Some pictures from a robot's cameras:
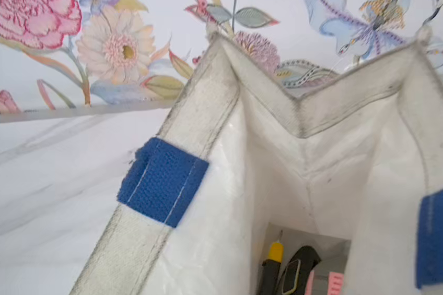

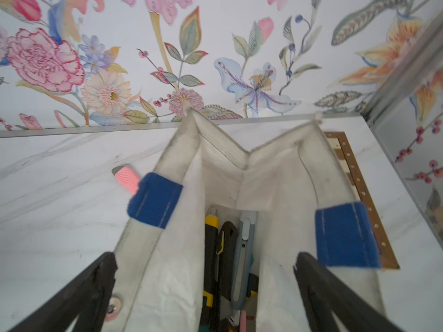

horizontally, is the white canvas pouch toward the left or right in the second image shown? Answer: left
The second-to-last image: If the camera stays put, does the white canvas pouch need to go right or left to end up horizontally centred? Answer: left
